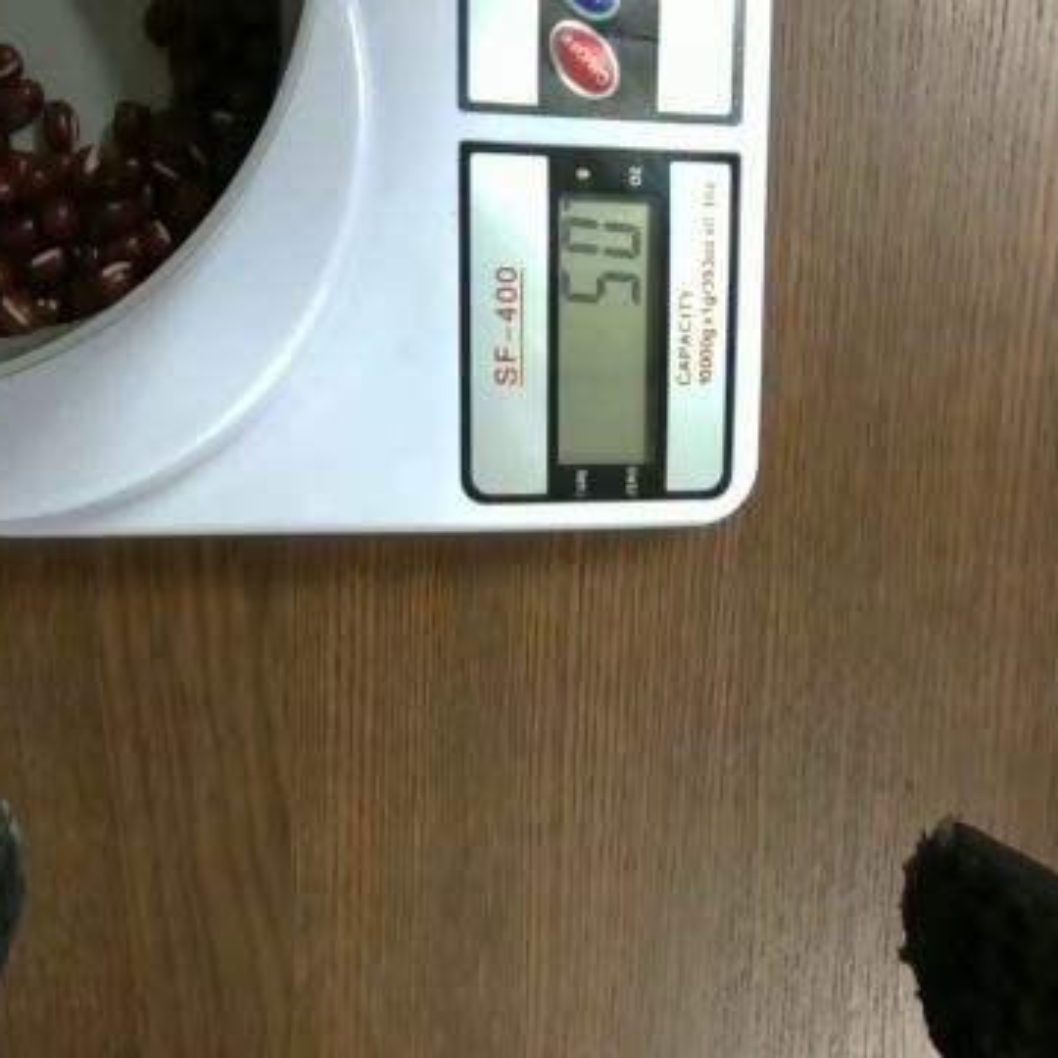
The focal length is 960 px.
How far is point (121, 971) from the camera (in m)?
0.22
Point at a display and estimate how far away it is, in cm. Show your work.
Position in the image: (606, 248)
Edges: (606, 198), (606, 462)
Apparent size = 462 − 198 = 264 px
Physical size ≈ 5.2 cm
Depth = focal length × physical size ÷ apparent size = 960 × 5.2 ÷ 264 = 18.9 cm
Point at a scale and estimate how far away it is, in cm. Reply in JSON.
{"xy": [436, 348], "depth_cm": 18.3}
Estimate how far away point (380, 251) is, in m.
0.18
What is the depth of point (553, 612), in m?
0.21
